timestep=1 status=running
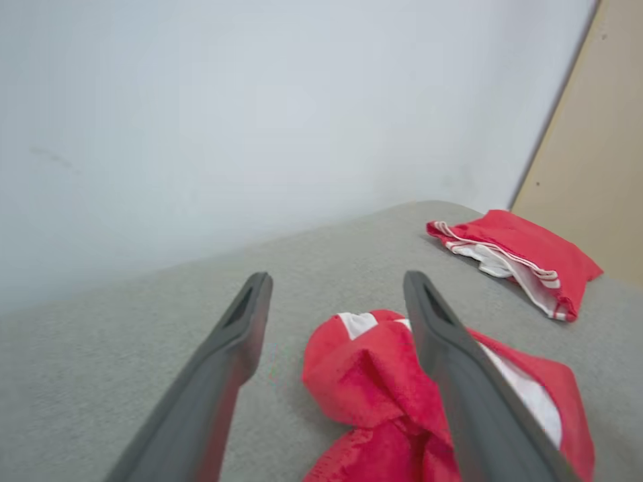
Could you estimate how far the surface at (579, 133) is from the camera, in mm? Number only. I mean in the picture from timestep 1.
998
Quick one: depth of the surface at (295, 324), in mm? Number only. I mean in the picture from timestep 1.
305
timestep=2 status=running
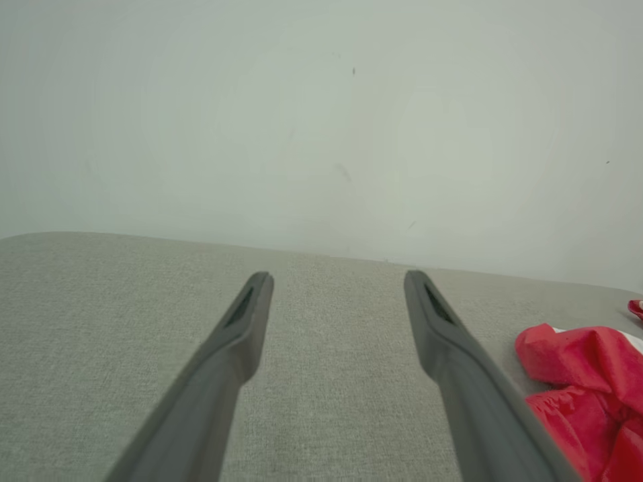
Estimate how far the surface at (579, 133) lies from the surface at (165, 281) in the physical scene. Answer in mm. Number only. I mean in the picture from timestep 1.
1228
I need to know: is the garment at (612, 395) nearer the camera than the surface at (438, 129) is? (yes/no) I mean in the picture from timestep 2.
Yes.
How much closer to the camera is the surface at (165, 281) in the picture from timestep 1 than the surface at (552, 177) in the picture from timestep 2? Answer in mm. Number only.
306
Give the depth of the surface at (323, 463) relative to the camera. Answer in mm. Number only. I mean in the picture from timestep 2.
192
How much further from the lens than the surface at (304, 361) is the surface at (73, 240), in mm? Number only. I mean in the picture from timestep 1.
216
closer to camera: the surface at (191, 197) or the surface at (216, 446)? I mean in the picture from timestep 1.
surface at (216, 446)
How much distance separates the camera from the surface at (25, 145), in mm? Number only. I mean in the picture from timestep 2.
513
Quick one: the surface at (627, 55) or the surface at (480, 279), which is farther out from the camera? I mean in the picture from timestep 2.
surface at (627, 55)
